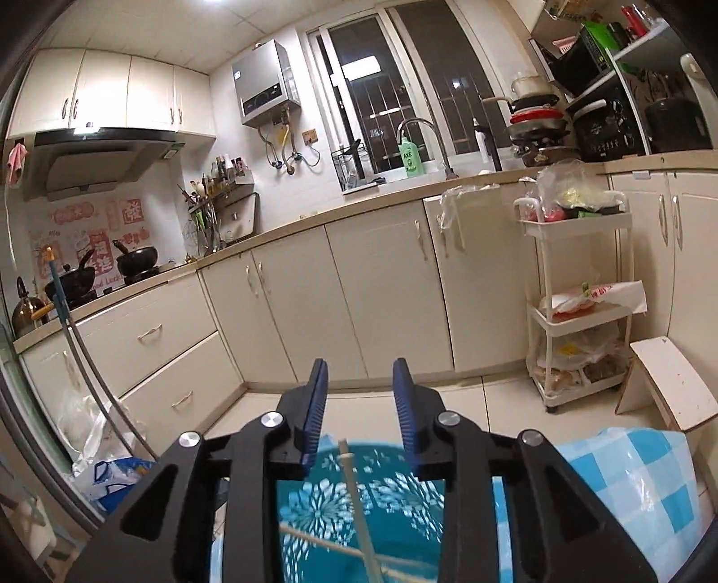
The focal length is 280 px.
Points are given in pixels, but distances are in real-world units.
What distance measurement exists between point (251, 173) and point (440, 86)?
1.311 m

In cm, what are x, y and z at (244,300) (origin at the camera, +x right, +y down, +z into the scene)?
(-55.1, 0.1, 122.4)

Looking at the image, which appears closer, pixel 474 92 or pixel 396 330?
pixel 396 330

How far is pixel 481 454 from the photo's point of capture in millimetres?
65

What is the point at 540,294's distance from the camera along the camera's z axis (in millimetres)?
822

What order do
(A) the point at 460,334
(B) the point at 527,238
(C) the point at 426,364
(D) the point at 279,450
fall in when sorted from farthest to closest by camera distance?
1. (C) the point at 426,364
2. (A) the point at 460,334
3. (B) the point at 527,238
4. (D) the point at 279,450

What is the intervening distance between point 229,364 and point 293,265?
70.4 cm

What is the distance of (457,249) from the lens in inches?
33.82

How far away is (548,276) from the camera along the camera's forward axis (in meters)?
0.616

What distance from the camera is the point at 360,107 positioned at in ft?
4.586

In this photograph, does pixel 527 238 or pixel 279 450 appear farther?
pixel 527 238

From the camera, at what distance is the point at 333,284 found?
3.529 feet

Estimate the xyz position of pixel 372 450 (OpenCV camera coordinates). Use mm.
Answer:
(7, 97, 159)

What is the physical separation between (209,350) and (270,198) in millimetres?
986

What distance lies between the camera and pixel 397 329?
1.063 m

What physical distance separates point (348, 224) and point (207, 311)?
2.852 feet

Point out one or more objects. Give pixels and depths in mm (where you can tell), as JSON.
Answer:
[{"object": "white trolley", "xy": [579, 314], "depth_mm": 622}, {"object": "cup", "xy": [404, 493]}, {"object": "small stool", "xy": [673, 381]}]

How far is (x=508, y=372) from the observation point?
3.228ft
